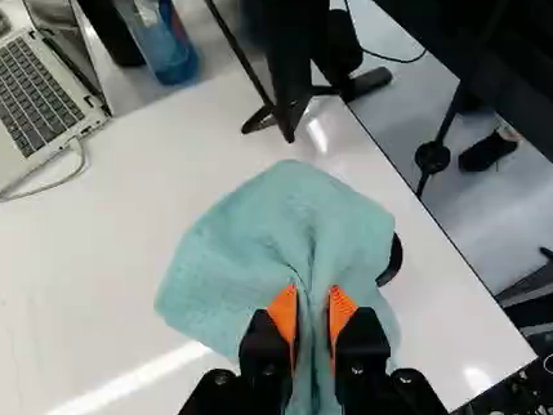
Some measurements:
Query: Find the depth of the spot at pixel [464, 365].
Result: Around 27.5 cm.
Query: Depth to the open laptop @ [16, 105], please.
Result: Around 54.5 cm.
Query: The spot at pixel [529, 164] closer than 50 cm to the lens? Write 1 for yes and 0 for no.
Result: 0
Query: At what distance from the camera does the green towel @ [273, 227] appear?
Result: Around 22.5 cm.
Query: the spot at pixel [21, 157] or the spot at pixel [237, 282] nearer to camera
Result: The spot at pixel [237, 282].
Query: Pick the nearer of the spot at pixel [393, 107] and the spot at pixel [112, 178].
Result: The spot at pixel [112, 178].
